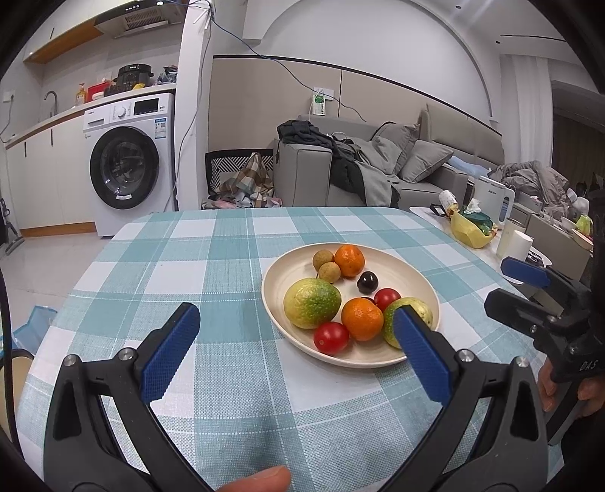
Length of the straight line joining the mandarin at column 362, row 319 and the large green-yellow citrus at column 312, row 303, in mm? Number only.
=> 44
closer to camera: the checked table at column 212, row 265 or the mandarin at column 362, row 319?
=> mandarin
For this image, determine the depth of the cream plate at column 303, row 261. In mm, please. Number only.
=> 304
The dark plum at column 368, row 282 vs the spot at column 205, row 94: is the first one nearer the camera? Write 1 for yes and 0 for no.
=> 1
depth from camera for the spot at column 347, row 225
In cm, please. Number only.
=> 45.6
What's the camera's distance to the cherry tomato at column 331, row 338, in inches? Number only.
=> 6.8
